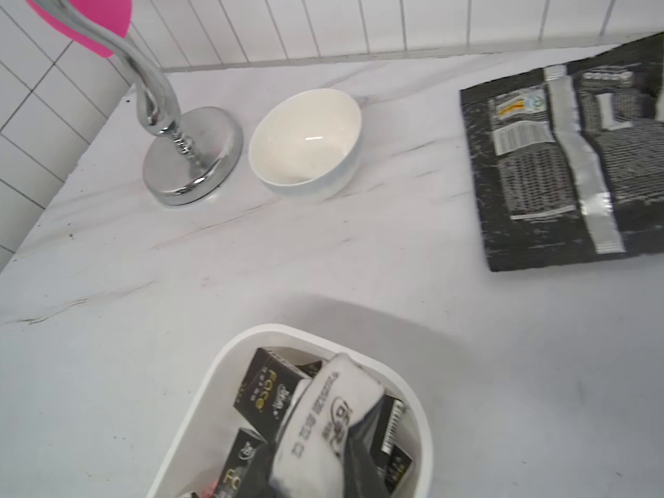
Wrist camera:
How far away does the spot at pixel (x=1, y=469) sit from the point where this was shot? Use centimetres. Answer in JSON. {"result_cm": 35.1}
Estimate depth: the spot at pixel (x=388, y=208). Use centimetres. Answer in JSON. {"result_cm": 36.8}
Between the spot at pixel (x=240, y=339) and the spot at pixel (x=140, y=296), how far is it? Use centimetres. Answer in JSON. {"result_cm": 21.6}
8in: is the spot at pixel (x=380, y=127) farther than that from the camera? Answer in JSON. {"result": true}
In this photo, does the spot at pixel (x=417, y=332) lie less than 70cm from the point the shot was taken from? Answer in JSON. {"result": true}
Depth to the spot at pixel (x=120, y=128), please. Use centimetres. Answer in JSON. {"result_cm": 61.2}
